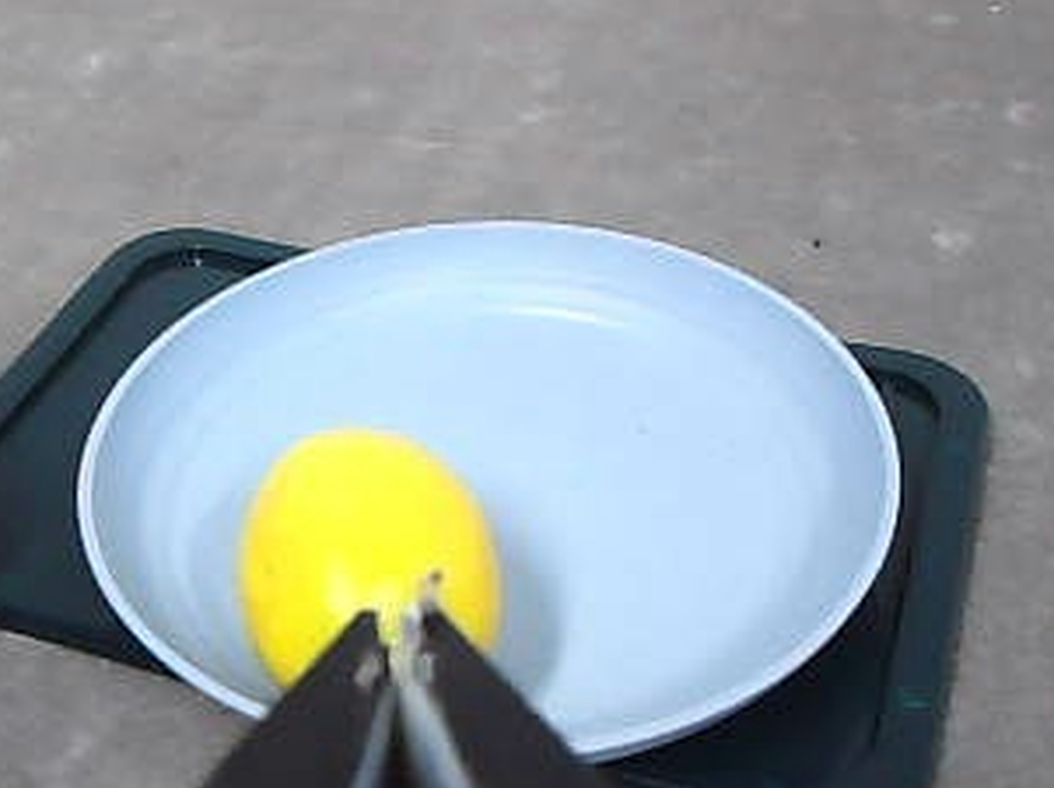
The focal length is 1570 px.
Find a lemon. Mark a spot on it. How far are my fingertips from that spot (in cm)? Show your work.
Where the fingertips would meet: pixel (397, 649), depth ≈ 13.4 cm
Lemon: pixel (365, 541), depth ≈ 32.9 cm
Forward = object depth - fingertip depth = 32.9 - 13.4 = 19.5 cm
Right of the fingertips ≈ -0.7 cm
Down from the fingertips ≈ 1.5 cm
Total distance = sqrt(forward^2 + right^2 + down^2) = sqrt(19.5^2 + (-0.7)^2 + 1.5^2) = 19.6 cm
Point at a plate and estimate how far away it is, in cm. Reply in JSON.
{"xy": [653, 422], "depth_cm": 42.2}
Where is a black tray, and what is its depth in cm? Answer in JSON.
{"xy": [870, 740], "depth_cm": 34.6}
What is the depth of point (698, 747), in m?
0.35
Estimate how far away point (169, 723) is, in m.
0.37
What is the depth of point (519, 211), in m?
0.53
